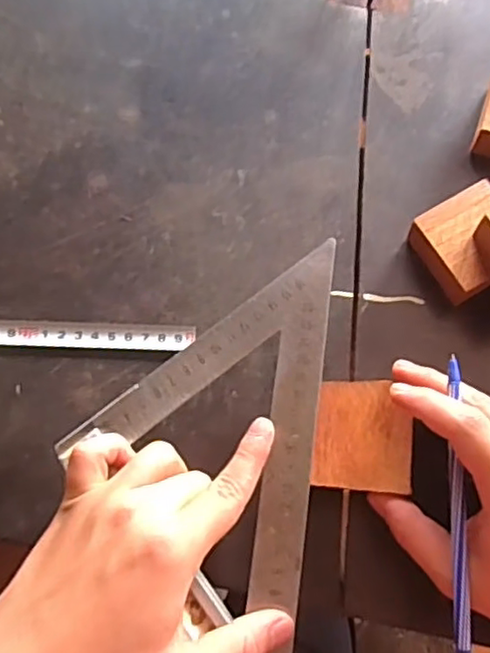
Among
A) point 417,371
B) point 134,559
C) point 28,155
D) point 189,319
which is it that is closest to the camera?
point 134,559

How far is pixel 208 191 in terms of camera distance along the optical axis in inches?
16.66

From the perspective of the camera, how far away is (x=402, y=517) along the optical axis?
12.95 inches

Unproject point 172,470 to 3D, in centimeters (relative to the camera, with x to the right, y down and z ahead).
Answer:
(-3.6, 7.5, 33.8)

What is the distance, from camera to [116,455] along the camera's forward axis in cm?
33.6

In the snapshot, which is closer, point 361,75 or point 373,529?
point 373,529

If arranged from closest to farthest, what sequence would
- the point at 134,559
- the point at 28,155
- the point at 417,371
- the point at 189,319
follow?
the point at 134,559 → the point at 417,371 → the point at 189,319 → the point at 28,155

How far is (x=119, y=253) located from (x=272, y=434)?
15.7 centimetres

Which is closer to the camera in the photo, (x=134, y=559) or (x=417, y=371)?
(x=134, y=559)

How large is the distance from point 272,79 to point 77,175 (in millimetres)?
149

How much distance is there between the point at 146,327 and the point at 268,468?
0.119 meters

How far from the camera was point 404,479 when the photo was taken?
33.4 cm

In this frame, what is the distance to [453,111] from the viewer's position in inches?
16.84

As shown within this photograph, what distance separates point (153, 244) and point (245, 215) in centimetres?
6.2

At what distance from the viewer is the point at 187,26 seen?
0.462 meters

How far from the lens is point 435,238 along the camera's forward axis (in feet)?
1.219

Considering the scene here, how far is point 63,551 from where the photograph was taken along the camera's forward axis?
30.4cm

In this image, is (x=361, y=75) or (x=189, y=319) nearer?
(x=189, y=319)

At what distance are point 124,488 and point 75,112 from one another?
263 mm

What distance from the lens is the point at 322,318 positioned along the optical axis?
0.360 meters

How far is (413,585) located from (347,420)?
9.7cm

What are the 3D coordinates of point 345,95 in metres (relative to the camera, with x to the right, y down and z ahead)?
(0.071, -0.160, 0.437)

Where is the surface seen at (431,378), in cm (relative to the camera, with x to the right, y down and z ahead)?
(10.0, 2.8, 33.1)
